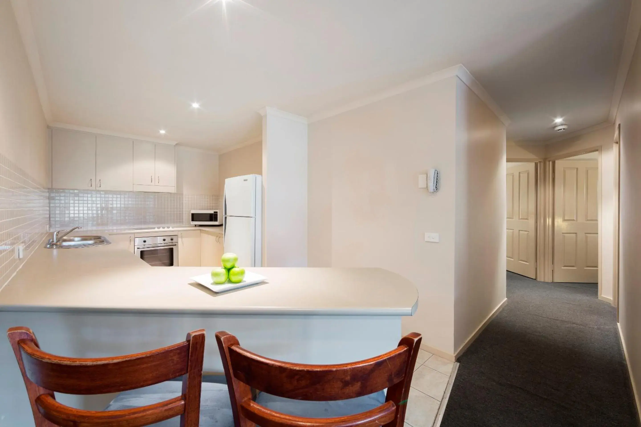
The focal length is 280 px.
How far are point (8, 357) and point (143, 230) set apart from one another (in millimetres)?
3420

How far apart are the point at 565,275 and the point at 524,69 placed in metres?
3.89

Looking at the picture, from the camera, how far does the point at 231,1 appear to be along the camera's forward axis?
151cm

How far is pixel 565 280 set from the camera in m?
4.54

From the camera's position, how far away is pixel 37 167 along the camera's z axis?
8.72 feet

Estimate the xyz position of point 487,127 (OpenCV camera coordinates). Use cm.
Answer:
(168, -86, 285)

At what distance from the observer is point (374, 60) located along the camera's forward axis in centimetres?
210

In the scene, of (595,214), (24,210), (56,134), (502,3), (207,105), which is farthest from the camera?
(595,214)

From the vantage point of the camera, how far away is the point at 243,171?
4723 millimetres

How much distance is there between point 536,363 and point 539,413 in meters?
0.65

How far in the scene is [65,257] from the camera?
1.97 metres

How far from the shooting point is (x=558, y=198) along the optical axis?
4578mm

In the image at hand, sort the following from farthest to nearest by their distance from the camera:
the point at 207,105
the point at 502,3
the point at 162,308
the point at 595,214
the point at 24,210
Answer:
1. the point at 595,214
2. the point at 207,105
3. the point at 24,210
4. the point at 502,3
5. the point at 162,308

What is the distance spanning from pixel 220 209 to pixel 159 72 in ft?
10.8

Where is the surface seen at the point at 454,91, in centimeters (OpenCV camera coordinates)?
(103, -94, 219)

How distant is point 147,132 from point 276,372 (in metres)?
4.54

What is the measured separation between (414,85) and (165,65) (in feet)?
6.58

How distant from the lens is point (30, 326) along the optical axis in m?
1.05

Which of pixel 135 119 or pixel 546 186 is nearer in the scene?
pixel 135 119

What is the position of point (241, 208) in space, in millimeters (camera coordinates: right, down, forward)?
(-908, -62, 3256)

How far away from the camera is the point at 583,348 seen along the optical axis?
7.95ft

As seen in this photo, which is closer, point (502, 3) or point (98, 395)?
point (98, 395)

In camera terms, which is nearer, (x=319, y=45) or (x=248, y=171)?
(x=319, y=45)
